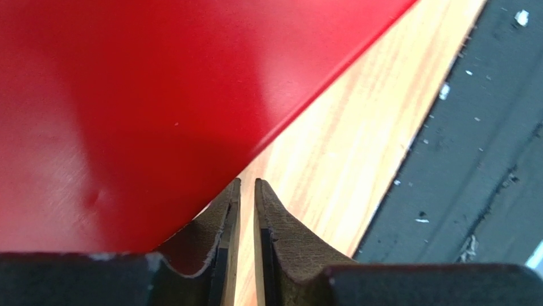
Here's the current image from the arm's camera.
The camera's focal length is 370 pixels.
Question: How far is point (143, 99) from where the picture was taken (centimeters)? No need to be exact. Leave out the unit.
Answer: 14

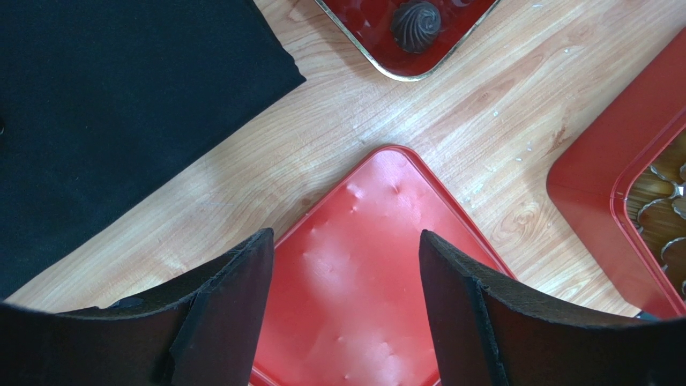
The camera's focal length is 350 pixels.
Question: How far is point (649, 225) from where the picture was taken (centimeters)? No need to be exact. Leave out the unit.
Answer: 24

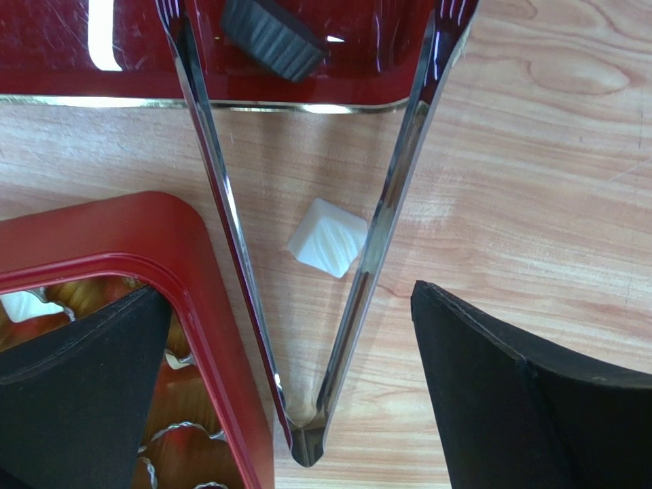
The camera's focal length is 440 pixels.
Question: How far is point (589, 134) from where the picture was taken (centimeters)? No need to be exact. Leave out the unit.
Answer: 19

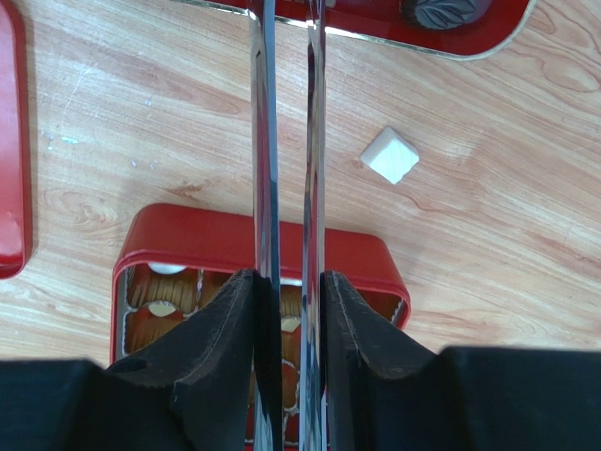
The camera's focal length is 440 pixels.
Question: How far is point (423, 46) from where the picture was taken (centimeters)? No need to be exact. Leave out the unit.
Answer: 23

